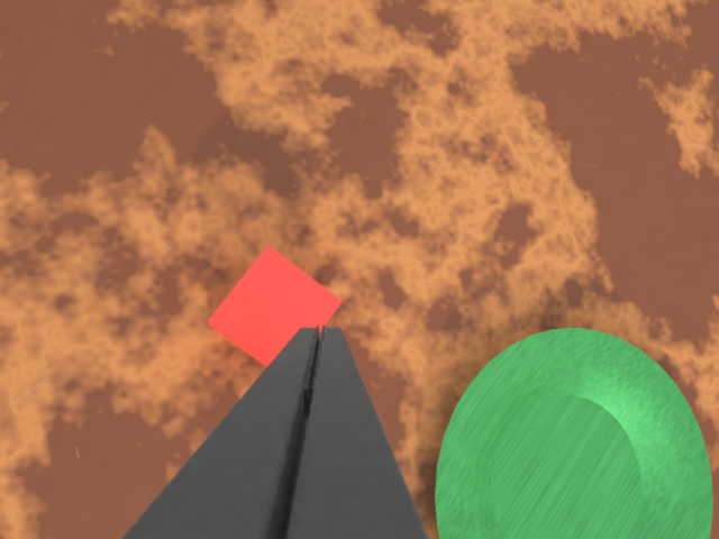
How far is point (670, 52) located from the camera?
35.1 cm

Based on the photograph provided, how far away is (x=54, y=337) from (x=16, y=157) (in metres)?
0.08

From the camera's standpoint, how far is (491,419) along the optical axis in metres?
0.27

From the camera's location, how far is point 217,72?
10.52 inches

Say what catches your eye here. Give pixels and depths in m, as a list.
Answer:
- cube (272, 307): 0.217 m
- plate (573, 447): 0.282 m

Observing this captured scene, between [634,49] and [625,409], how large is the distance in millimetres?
232

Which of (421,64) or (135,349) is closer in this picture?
(135,349)

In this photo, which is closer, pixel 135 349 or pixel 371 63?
pixel 135 349

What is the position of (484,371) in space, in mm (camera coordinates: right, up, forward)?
(63, -51, 262)

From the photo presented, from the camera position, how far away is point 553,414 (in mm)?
282

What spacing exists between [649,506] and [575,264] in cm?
13.9

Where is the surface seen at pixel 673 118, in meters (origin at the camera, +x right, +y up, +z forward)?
(0.208, 0.100, 0.343)

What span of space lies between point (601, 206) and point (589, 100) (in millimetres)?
69

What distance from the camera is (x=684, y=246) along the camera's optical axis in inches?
12.94

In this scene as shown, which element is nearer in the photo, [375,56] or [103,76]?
[103,76]

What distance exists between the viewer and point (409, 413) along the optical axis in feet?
0.87

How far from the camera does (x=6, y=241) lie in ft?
0.76

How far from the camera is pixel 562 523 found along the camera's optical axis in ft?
0.90
